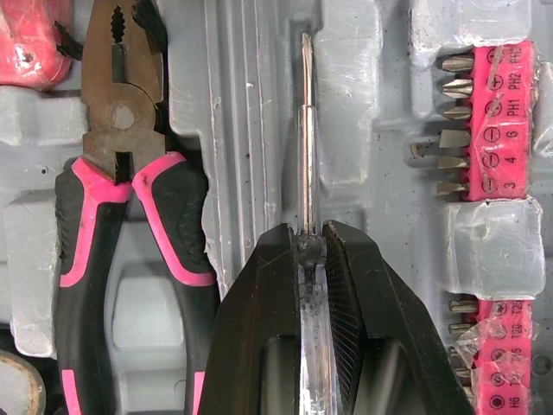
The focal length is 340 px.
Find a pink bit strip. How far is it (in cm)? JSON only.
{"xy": [489, 173], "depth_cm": 10.4}
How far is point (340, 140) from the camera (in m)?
0.106
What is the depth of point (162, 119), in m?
0.110
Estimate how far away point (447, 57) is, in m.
0.109
